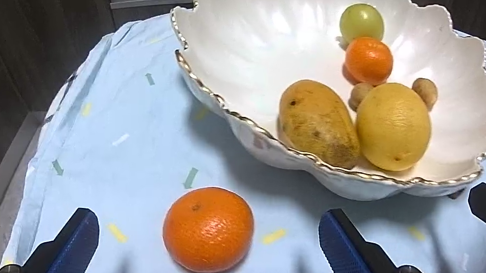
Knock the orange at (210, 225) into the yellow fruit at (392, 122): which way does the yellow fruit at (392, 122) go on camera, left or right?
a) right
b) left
a) right

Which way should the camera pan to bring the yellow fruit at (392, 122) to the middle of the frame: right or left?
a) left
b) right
b) right

